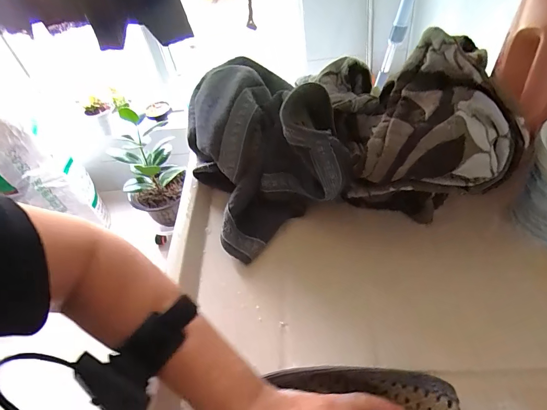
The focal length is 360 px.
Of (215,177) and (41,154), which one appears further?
(41,154)

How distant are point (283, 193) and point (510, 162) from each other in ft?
0.853

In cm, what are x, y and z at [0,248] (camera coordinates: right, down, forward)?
(-18.3, 2.9, 24.5)

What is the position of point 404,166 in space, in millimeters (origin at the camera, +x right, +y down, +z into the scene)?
(135, -40, 377)

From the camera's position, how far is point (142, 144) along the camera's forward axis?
1451mm

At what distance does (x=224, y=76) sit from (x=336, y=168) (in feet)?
0.737

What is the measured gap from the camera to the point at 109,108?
158.8 cm

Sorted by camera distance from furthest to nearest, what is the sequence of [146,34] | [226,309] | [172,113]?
[172,113] > [146,34] > [226,309]

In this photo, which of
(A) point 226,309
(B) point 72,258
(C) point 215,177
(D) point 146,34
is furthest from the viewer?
(D) point 146,34

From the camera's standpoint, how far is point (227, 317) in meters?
0.435

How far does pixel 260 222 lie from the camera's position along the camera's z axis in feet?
1.590

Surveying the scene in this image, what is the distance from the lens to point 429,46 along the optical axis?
0.407m

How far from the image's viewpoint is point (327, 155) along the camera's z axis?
41.3 centimetres

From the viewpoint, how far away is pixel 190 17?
1724mm

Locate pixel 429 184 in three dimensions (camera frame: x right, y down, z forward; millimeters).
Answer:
(180, -24, 420)

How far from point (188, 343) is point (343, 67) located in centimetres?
40.7

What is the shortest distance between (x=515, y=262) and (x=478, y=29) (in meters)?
0.914

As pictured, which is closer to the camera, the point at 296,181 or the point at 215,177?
the point at 296,181

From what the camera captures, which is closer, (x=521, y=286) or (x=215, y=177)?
(x=521, y=286)

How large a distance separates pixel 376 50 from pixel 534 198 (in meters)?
1.150

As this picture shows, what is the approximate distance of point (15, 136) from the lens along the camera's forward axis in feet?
4.393

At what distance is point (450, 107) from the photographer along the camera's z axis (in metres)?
0.382

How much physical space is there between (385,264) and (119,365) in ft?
1.067
